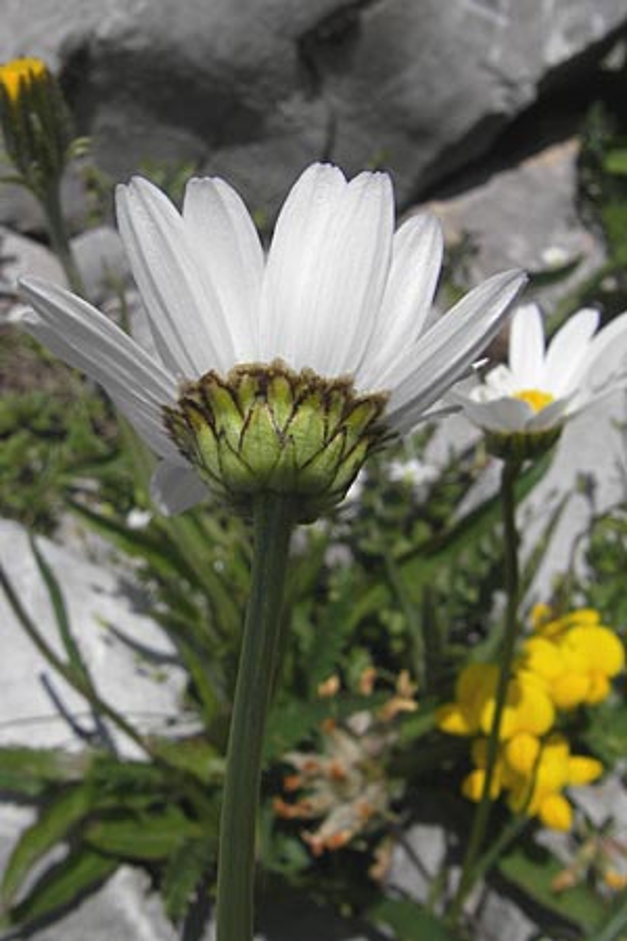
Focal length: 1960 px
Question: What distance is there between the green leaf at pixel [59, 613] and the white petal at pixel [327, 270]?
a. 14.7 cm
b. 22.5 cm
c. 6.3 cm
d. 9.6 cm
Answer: a

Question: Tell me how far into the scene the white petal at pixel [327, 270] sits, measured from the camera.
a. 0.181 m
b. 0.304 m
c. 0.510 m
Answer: a

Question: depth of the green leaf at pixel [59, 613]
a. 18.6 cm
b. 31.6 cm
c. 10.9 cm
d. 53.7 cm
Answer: b

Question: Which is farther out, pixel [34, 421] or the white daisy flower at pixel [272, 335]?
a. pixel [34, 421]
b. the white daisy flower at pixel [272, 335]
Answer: a

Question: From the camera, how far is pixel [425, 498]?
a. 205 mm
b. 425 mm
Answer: b

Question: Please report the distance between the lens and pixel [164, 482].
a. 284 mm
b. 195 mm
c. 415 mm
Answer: b

